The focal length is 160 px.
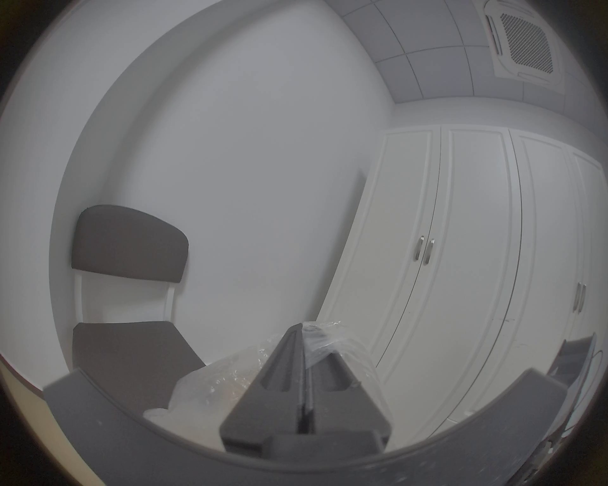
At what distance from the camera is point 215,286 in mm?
658

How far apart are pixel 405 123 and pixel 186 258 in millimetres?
2223

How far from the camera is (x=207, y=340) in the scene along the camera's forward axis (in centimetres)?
67.0

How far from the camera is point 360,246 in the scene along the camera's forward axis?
81.4 cm

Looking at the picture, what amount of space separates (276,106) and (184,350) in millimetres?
1057

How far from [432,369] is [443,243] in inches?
20.06

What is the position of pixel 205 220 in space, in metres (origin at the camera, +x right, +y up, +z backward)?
(-0.387, 0.089, -0.576)

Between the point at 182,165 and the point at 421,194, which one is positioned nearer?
the point at 182,165

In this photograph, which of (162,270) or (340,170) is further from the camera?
(340,170)

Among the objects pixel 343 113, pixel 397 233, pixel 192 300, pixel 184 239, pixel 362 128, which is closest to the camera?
pixel 184 239

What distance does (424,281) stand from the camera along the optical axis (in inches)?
22.18

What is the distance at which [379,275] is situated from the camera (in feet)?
2.314

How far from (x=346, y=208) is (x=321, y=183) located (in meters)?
0.322

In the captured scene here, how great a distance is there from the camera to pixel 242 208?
2.193ft

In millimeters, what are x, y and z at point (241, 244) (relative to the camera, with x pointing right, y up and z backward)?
(-279, -3, -703)

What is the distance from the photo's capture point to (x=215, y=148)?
0.529 m

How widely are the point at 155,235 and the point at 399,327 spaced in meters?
0.956

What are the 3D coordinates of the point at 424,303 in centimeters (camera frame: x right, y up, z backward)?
(48.0, -24.0, -54.1)

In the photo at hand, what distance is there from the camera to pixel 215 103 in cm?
46.6

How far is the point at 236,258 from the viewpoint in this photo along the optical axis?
0.700m

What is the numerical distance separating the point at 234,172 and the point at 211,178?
9.7 cm

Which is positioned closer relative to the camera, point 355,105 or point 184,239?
point 184,239

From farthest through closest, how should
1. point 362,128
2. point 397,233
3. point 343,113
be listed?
1. point 362,128
2. point 343,113
3. point 397,233
